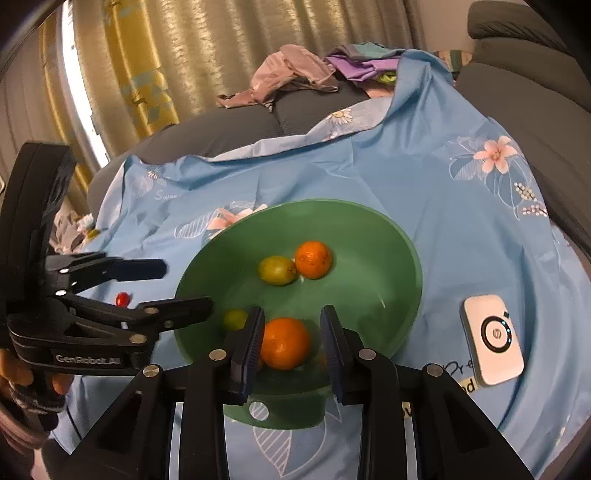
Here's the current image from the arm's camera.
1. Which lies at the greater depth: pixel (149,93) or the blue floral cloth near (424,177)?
pixel (149,93)
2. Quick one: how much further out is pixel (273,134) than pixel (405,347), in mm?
397 millimeters
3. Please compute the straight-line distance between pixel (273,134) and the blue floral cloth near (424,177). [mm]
411 millimeters
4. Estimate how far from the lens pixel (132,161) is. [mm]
533 millimeters
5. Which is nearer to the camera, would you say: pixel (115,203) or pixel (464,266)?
pixel (464,266)
